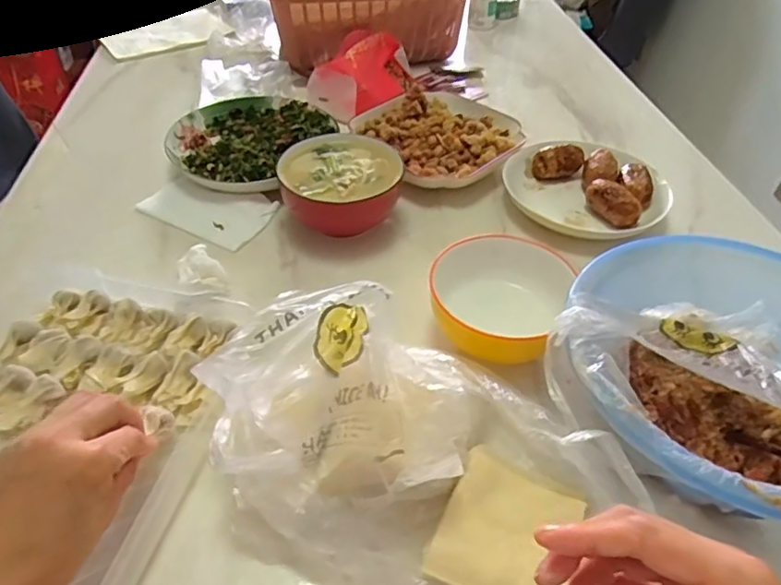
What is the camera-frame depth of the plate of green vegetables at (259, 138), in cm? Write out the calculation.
Edges: (167, 132), (339, 131)
Actual span across the view: about 21.1 cm
Apparent span = sqrt((339 - 167)^2 + (132 - 131)^2) = 172 px
Focal length: about 580 px
Depth = focal length * actual span / apparent span = 580 * 21.1 / 172 = 71.2 cm
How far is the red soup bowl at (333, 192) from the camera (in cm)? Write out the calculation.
Edges: (276, 172), (404, 172)
Actual span across the view: about 13.8 cm
Apparent span = 404 - 276 = 128 px
Depth = focal length * actual span / apparent span = 580 * 13.8 / 128 = 62.5 cm
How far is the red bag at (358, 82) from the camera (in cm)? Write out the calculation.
Edges: (326, 112), (397, 41)
Actual span across the view: about 14.0 cm
Apparent span = sqrt((397 - 326)^2 + (112 - 41)^2) = 100 px
Depth = focal length * actual span / apparent span = 580 * 14.0 / 100 = 81.2 cm
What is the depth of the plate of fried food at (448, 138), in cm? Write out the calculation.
Edges: (404, 75), (501, 164)
Actual span across the view: about 16.6 cm
Apparent span = sqrt((501 - 404)^2 + (164 - 75)^2) = 132 px
Depth = focal length * actual span / apparent span = 580 * 16.6 / 132 = 72.9 cm
